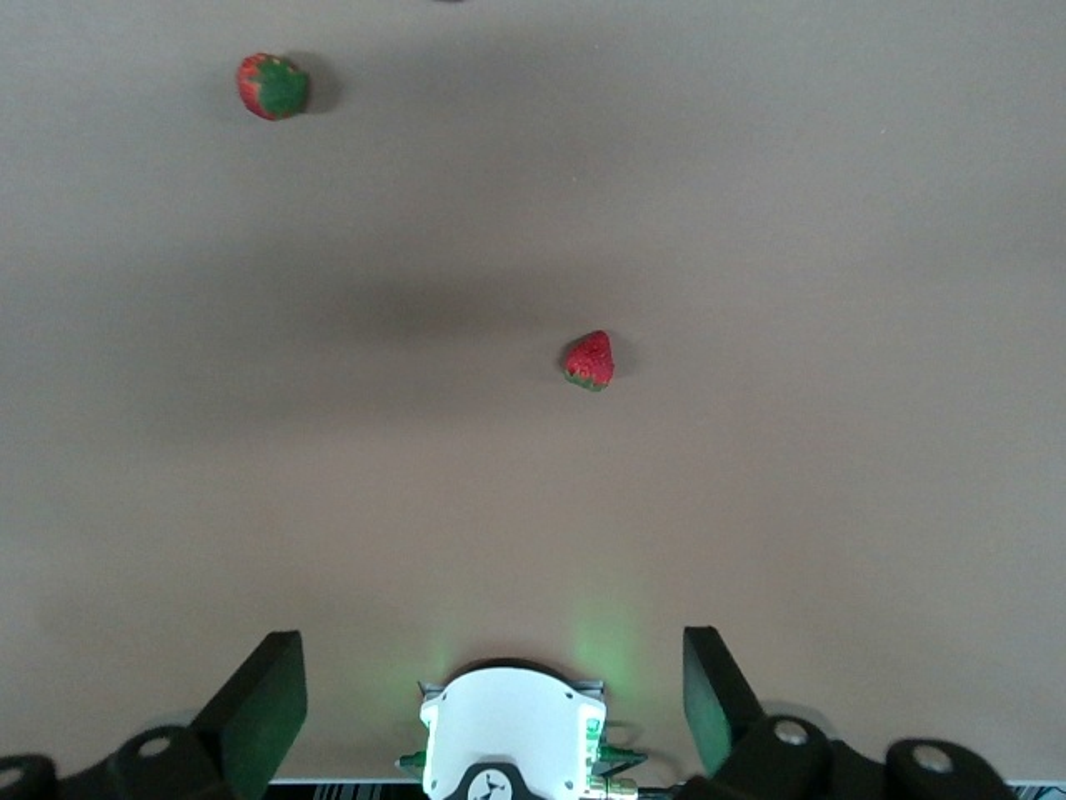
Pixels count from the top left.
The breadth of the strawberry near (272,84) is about 3.3 cm.
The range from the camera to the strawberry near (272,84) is 32.2 cm.
